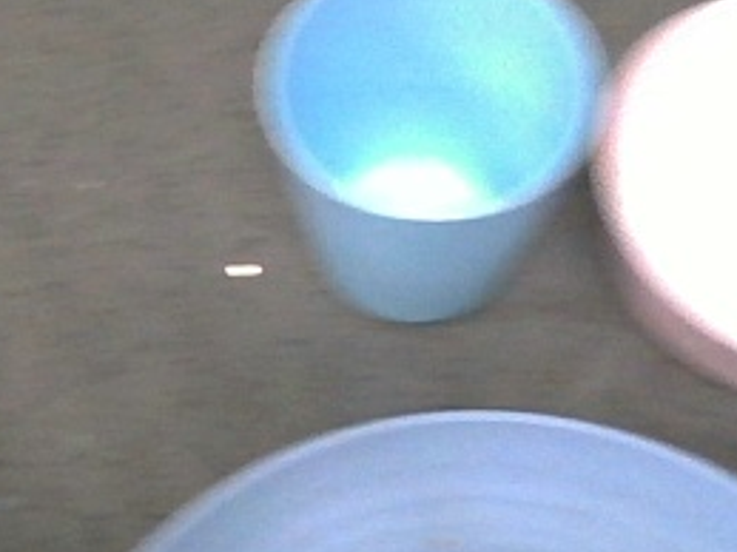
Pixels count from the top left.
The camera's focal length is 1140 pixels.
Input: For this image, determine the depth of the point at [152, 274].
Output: 33.9 cm.
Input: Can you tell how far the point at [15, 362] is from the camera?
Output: 32.5 cm.
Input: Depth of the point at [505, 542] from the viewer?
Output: 29.2 cm.
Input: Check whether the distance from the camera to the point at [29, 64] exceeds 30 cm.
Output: Yep.
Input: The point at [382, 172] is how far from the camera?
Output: 33.7 cm.
